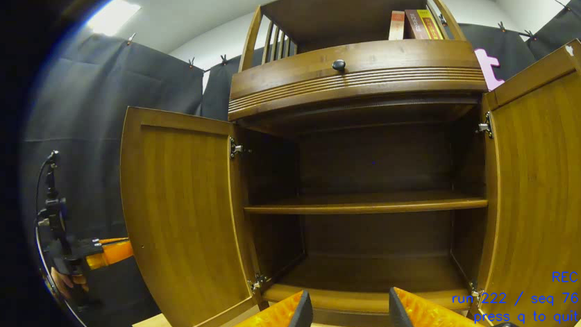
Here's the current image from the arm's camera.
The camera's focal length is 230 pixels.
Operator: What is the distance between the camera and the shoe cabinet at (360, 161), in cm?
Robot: Around 81.8 cm.
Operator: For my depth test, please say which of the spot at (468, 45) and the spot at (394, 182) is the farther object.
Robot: The spot at (394, 182) is further.
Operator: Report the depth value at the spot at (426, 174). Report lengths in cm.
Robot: 69.8 cm or so.
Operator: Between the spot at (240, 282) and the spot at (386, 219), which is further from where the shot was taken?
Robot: The spot at (386, 219) lies farther out.
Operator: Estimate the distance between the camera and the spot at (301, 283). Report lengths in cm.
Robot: That's 61.3 cm.
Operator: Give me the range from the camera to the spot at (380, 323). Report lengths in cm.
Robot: About 42.8 cm.
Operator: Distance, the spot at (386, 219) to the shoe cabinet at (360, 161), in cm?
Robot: Roughly 27.9 cm.
